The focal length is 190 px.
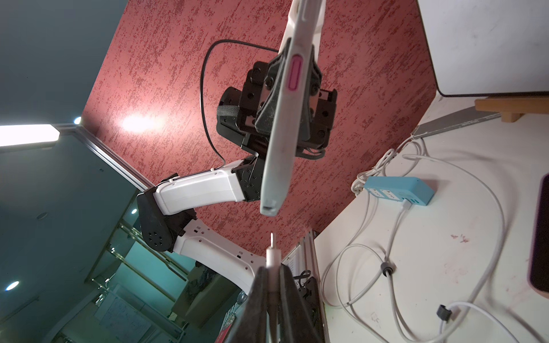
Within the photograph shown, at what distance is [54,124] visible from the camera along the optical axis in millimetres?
654

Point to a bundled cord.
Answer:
[373, 169]

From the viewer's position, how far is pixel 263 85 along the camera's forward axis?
0.635 feet

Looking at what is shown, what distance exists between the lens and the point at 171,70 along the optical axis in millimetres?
639

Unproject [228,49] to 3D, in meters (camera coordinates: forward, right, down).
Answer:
(0.603, -0.135, -0.344)

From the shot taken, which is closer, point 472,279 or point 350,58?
point 472,279

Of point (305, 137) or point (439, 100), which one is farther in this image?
point (439, 100)

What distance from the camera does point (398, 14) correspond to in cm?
53.7

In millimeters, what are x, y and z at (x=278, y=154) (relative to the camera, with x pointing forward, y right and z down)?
(76, 3, -5)

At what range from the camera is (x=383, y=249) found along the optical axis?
39.2cm

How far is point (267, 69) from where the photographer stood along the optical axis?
0.19 metres

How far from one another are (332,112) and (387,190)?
0.32m

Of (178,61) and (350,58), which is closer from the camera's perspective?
(350,58)

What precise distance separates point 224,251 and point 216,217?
0.38 meters

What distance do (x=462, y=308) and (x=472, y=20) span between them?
415 mm

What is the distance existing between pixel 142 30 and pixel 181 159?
1.324 ft

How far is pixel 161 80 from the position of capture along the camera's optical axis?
650 mm

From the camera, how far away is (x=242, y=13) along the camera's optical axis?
22.62 inches
